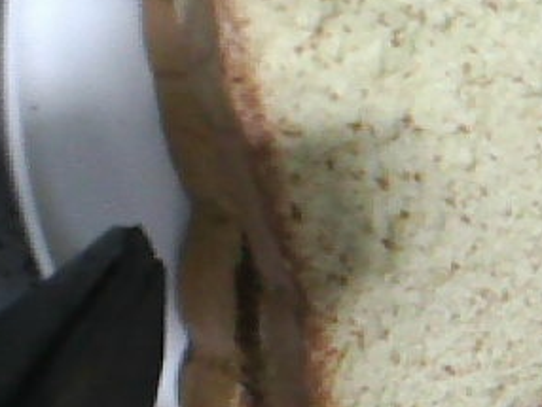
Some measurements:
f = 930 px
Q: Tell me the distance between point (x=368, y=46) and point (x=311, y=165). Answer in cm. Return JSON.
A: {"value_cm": 2.2}
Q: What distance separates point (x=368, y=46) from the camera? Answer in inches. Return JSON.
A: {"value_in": 6.1}
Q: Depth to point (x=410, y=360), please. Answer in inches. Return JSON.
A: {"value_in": 6.5}
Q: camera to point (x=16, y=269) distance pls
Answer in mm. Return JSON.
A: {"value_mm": 170}
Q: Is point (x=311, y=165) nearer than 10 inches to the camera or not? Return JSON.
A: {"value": true}
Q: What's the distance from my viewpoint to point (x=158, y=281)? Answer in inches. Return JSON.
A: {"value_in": 4.7}
